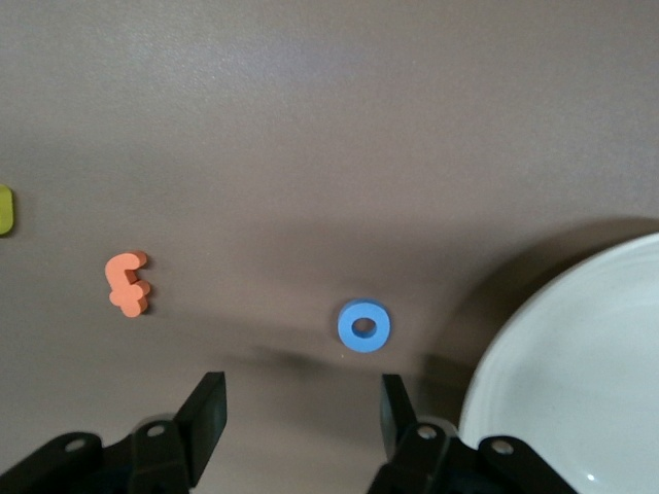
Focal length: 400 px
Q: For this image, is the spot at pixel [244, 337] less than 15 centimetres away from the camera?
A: no
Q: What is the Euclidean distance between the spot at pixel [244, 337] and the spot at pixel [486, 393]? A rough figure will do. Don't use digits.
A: twelve centimetres
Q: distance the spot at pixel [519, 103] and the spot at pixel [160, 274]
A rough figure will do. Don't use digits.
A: eighteen centimetres
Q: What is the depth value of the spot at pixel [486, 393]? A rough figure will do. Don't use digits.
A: nineteen centimetres
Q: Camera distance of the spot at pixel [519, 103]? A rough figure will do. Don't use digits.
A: seventeen centimetres
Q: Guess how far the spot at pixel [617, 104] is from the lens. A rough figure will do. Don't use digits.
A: seventeen centimetres
